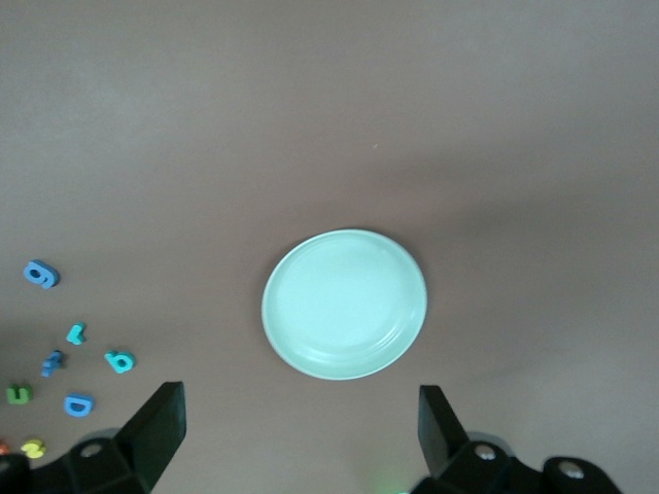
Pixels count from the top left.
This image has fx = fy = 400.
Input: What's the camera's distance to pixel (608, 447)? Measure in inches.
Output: 24.4 inches.
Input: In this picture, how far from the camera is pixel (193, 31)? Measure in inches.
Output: 15.6 inches.
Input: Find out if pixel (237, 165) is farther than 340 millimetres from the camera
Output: Yes.
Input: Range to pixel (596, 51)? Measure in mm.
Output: 435 millimetres.
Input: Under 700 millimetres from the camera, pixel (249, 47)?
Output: Yes.
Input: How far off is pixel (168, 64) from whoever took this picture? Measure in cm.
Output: 40.5 centimetres.
